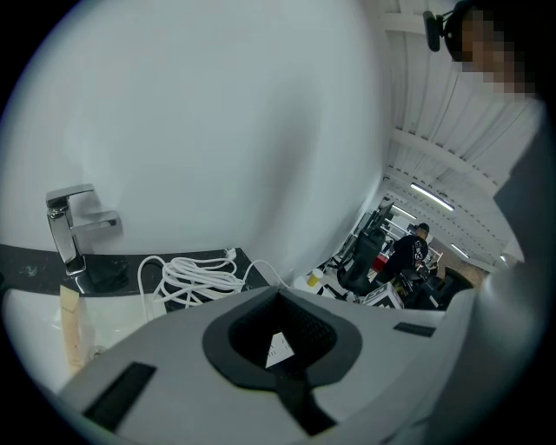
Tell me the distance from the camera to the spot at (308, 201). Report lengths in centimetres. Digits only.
99.7
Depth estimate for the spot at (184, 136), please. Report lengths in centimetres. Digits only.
29.3
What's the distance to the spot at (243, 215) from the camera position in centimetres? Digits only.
62.3
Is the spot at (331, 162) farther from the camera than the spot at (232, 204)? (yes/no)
yes
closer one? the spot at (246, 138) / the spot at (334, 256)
spot at (246, 138)
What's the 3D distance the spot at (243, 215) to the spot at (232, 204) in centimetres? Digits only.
9.5
